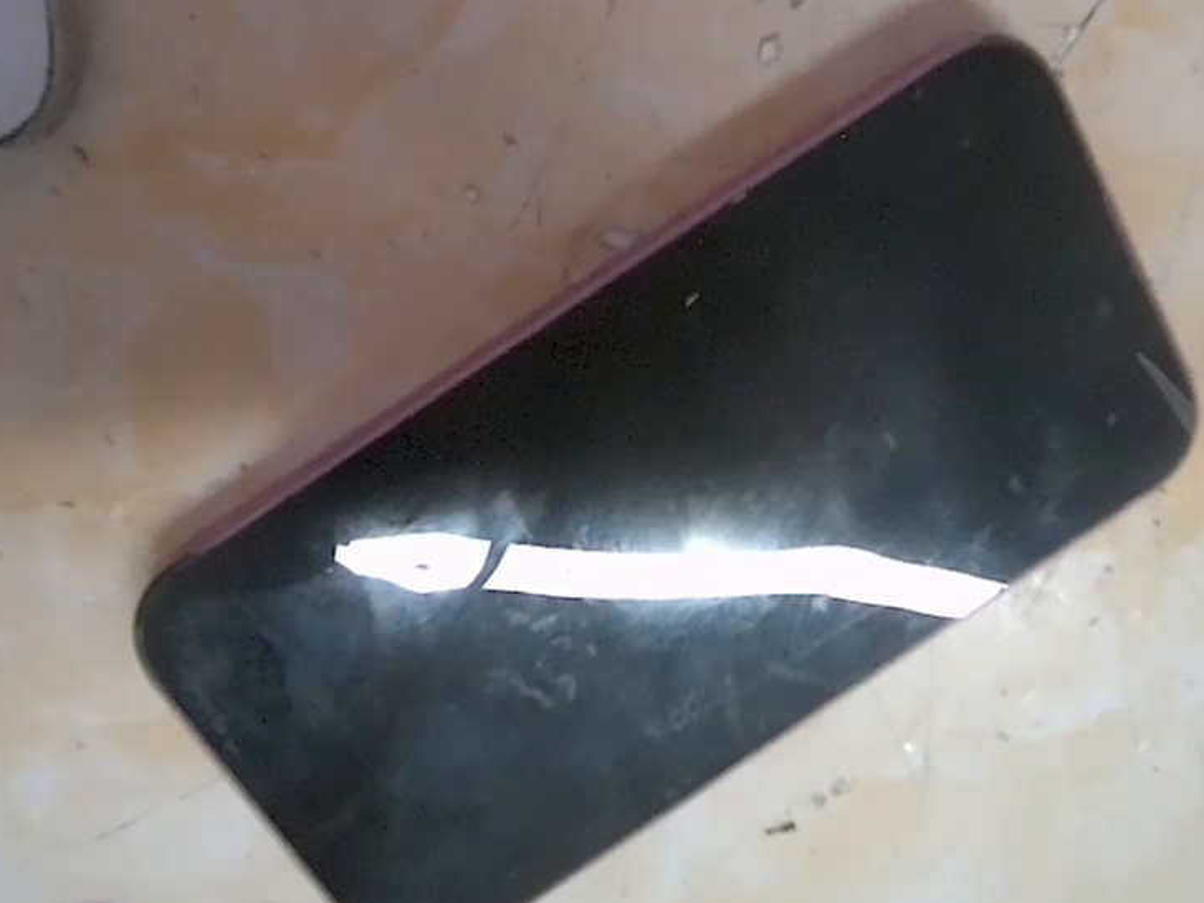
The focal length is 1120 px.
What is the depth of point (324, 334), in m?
0.15
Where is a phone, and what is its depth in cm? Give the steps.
Location: (768, 455)
Edge pixels: (250, 793), (1117, 223)
Size in pixels = sqrt((1117 - 250)^2 + (793 - 223)^2) = 1038 px
Physical size ≈ 14.5 cm
Depth = focal length * physical size / size in pixels = 1120 * 14.5 / 1038 = 15.6 cm
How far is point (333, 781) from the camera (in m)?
0.16
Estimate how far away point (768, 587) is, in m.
0.16
